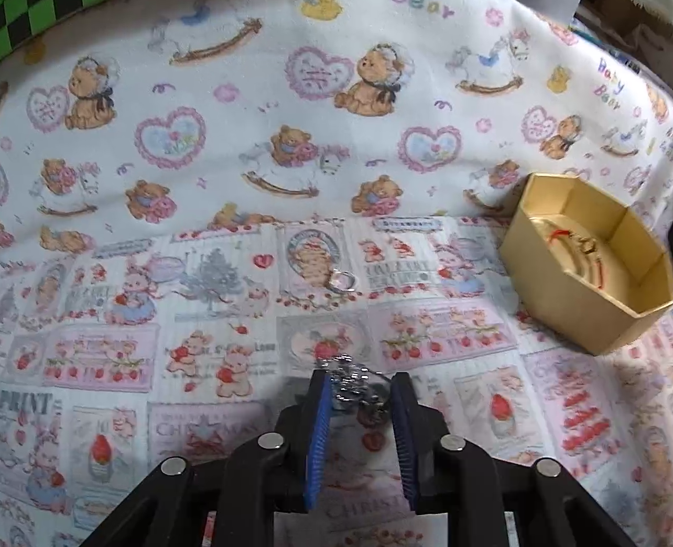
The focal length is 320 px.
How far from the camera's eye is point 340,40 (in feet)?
0.352

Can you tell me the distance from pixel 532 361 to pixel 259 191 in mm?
167

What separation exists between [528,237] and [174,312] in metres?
0.186

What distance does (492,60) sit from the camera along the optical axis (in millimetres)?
117

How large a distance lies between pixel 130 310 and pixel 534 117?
0.794 feet

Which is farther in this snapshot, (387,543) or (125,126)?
(125,126)

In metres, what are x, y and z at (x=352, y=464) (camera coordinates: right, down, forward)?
(0.005, 0.071, 0.105)

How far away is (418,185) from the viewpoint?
179mm

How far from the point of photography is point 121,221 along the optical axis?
0.513 feet

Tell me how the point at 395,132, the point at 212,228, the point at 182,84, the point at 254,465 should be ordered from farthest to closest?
the point at 212,228
the point at 395,132
the point at 182,84
the point at 254,465

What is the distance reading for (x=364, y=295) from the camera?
155mm

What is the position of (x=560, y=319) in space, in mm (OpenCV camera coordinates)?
(119, 22, 140)

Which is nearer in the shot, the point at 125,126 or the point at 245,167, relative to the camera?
the point at 125,126

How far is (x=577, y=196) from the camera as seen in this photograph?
191 millimetres

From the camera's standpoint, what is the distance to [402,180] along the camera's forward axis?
175mm

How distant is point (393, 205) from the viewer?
0.190m

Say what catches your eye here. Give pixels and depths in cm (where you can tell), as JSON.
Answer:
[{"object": "small silver ring", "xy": [342, 279]}, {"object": "open gold octagonal box", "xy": [616, 315], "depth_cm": 11.3}]

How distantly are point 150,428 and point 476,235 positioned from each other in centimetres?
20.6
